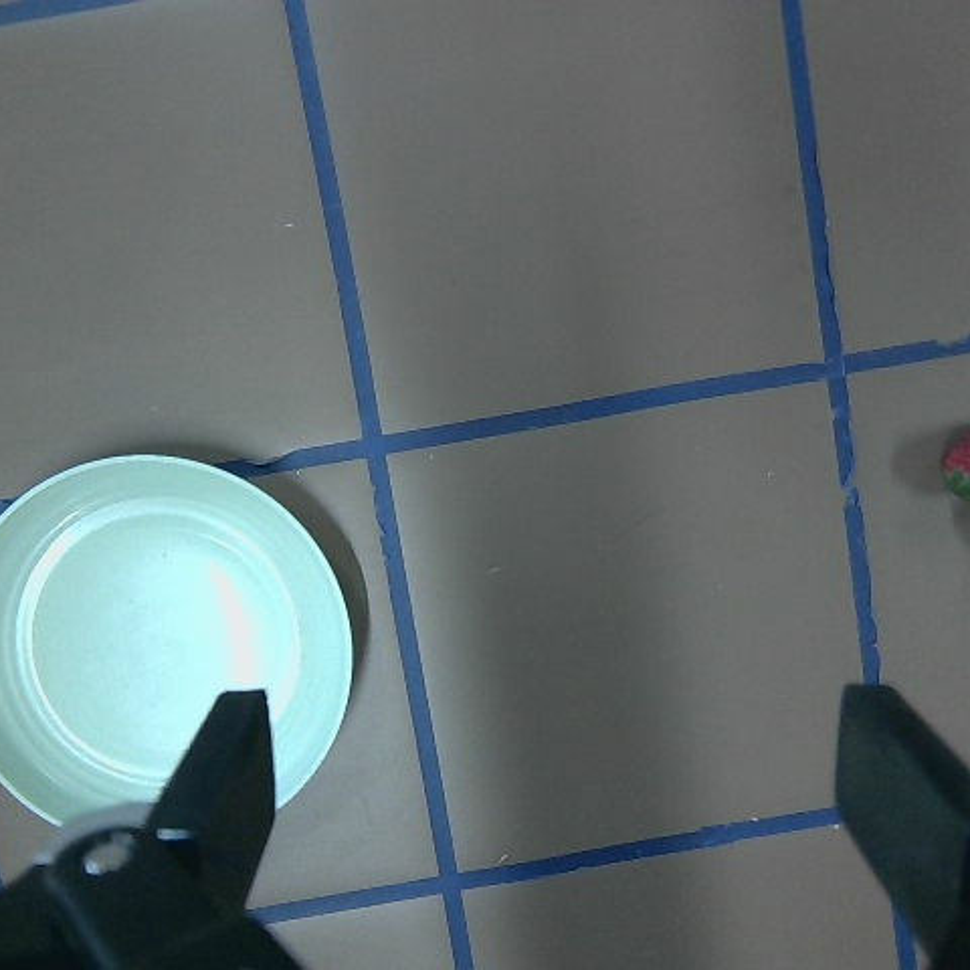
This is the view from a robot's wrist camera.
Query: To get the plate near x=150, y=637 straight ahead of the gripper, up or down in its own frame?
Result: down
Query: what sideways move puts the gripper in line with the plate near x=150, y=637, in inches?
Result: 7.2 inches to the left
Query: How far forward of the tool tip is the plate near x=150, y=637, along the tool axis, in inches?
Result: ~11.3 inches
